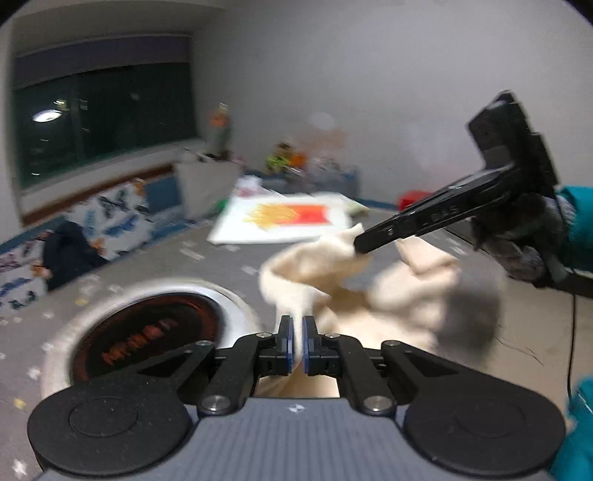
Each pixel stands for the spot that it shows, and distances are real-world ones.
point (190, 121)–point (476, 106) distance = 2.735 m
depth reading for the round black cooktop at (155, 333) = 0.306 m
